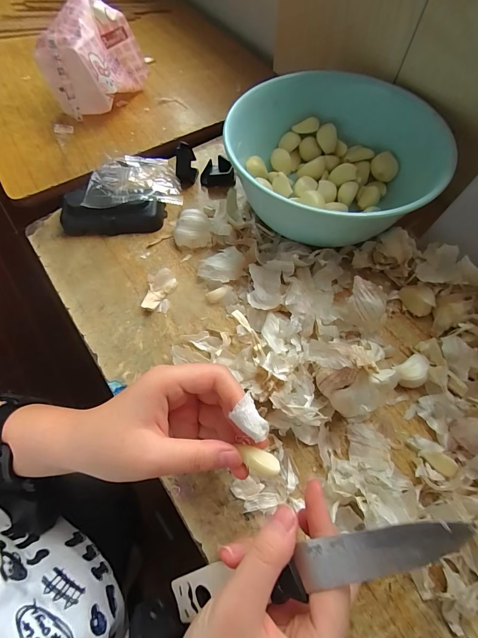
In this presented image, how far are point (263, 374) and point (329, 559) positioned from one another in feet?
0.395

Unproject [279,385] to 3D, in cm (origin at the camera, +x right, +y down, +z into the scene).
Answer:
(3.1, 5.0, 23.0)

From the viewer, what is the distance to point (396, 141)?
0.955ft

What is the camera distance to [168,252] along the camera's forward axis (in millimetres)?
304

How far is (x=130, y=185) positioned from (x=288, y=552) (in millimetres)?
312

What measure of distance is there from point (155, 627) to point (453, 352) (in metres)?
0.284

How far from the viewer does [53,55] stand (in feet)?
0.939

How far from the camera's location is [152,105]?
0.362 m

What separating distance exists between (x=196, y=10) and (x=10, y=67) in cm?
25.3

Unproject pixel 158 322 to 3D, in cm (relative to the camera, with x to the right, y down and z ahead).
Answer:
(-7.3, 0.3, 27.4)

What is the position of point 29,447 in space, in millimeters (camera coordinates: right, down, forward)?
(-140, 85, 203)

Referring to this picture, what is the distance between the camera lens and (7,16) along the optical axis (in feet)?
1.313

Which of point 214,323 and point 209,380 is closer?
point 209,380

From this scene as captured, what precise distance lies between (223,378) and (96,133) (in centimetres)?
33.3

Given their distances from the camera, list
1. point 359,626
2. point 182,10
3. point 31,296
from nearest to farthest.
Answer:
point 359,626 < point 182,10 < point 31,296

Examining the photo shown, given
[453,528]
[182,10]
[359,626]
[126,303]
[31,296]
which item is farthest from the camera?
[31,296]

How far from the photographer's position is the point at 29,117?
349 millimetres

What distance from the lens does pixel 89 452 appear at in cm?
18.2

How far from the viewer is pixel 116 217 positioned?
0.300m

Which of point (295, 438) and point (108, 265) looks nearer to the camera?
point (295, 438)

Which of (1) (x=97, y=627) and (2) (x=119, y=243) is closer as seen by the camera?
(1) (x=97, y=627)

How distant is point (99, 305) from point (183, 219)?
11.3cm

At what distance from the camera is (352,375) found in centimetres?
21.5
